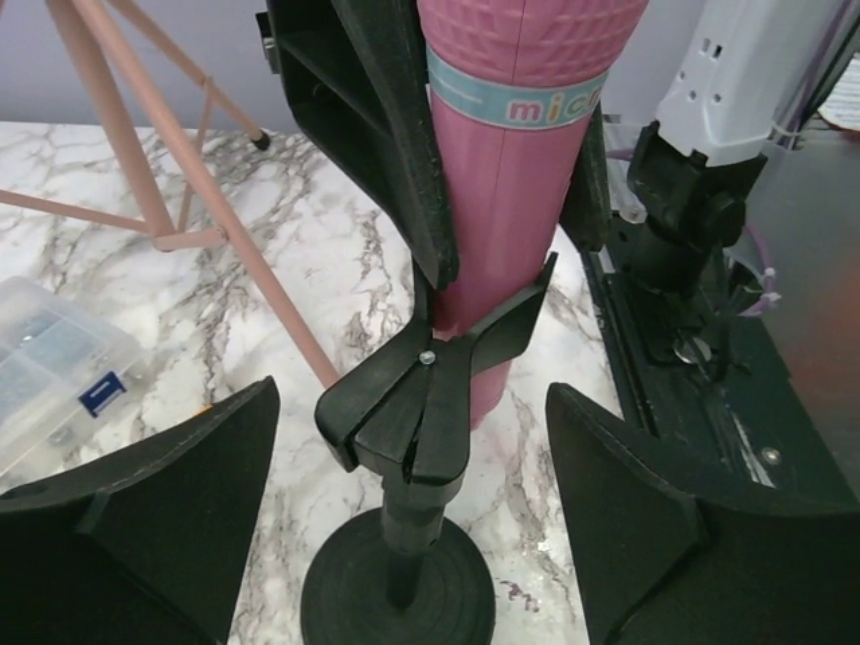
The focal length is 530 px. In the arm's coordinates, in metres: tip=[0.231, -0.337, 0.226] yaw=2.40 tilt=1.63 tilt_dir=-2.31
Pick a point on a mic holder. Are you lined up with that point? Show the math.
Mic holder: pixel (417, 403)
Going straight down, the gripper lands at: (410, 395)
Gap right in the image ≈ 0.002 m
Gap up in the image ≈ -0.013 m
Image right, in the arm's axes = (cos(yaw), sin(yaw)) = (cos(2.40), sin(2.40)) = (-0.737, 0.675)
Image up, in the arm's axes = (-sin(yaw), cos(yaw)) = (-0.675, -0.737)
Move = gap right · image right + gap up · image up = 0.002 · (-0.737, 0.675) + (-0.013) · (-0.675, -0.737) = (0.007, 0.011) m
Target = tip + move = (0.231, -0.337) + (0.007, 0.011) = (0.238, -0.326) m
Distance to move = √(0.007² + 0.011²) = 0.013 m
Lined up (within 0.02 m)? 0.013 < 0.02, so yes
